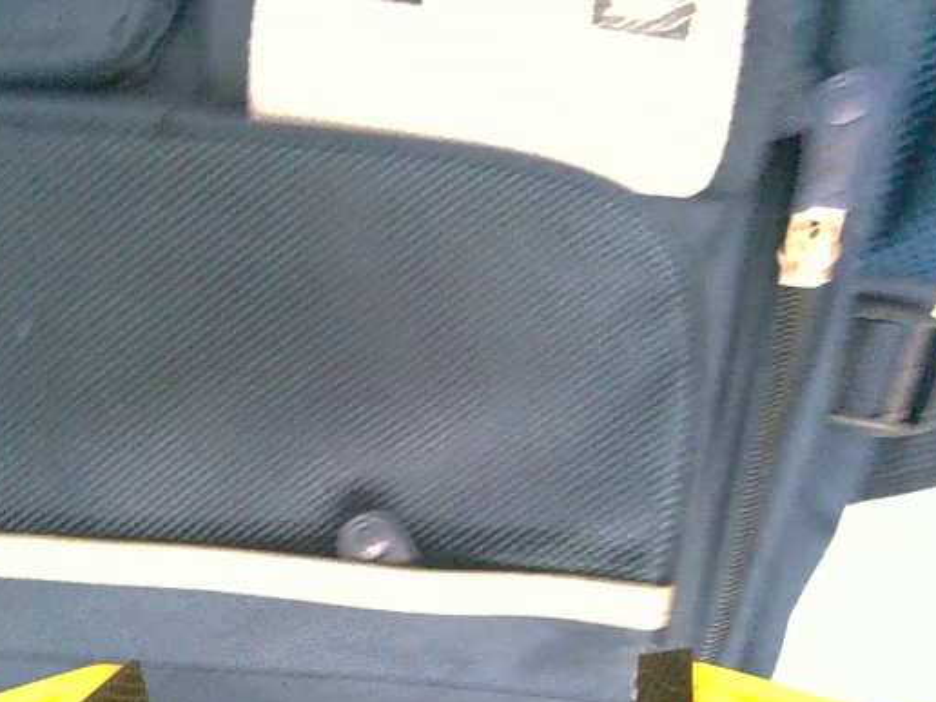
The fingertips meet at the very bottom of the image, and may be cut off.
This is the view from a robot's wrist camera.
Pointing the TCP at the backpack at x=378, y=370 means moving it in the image up.
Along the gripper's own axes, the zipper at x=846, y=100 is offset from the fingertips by 10.0 cm to the right, 6.8 cm up and 10.7 cm forward.
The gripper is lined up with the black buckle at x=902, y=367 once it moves 13.2 cm to the right and 0.6 cm up.
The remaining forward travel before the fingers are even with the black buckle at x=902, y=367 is 10.5 cm.
